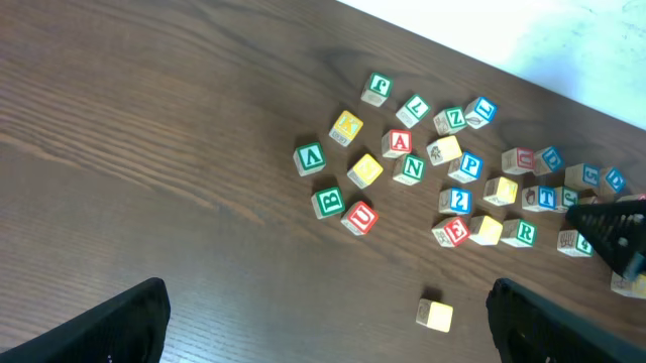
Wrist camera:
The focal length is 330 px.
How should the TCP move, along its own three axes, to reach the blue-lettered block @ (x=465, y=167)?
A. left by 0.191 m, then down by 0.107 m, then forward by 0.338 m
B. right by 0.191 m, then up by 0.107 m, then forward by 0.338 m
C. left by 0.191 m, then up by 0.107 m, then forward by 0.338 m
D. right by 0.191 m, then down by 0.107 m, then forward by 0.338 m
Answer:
D. right by 0.191 m, then down by 0.107 m, then forward by 0.338 m
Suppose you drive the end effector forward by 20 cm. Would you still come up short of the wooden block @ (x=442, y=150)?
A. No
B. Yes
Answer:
B. Yes
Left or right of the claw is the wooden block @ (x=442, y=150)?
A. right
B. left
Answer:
A. right
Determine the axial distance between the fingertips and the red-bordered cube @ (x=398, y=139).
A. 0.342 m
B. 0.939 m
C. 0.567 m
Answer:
A. 0.342 m
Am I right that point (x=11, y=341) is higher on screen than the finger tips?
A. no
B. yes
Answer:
A. no
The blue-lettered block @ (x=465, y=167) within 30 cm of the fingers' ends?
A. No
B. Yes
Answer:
A. No
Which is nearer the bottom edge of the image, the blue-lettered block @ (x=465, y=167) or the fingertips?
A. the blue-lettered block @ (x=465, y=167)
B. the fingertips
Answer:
B. the fingertips
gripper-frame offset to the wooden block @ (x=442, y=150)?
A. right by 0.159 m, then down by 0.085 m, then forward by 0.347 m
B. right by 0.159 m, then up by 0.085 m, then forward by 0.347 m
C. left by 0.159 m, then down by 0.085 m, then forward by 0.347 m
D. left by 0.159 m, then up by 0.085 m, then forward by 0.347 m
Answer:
A. right by 0.159 m, then down by 0.085 m, then forward by 0.347 m
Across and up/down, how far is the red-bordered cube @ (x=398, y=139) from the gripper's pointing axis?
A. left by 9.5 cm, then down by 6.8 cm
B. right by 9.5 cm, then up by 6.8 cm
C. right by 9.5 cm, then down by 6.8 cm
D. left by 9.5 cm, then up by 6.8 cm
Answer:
C. right by 9.5 cm, then down by 6.8 cm
